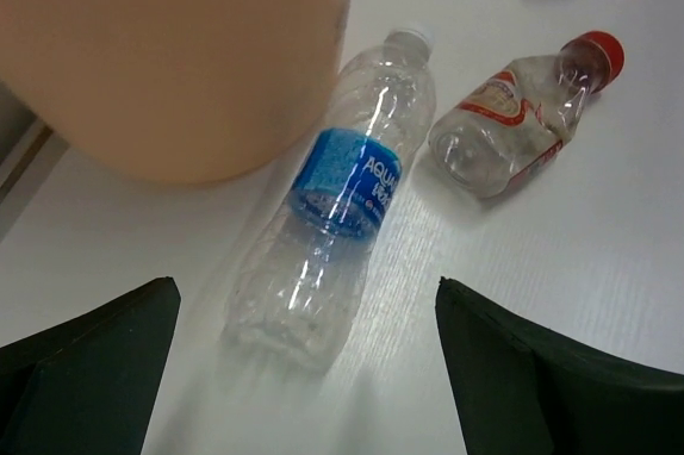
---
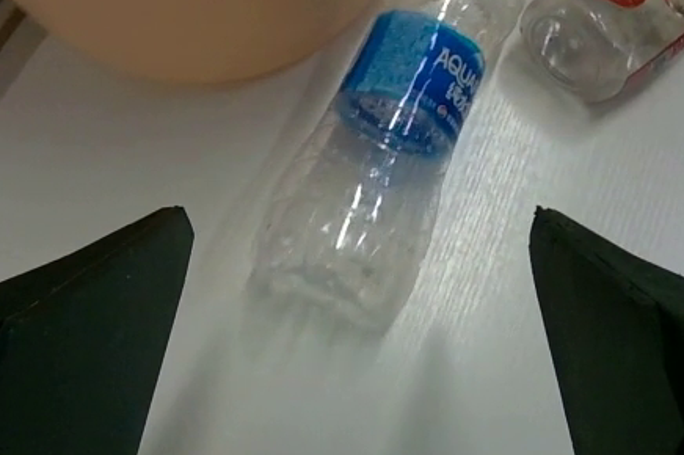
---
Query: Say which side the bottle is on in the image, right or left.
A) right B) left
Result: A
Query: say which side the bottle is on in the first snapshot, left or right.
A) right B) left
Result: A
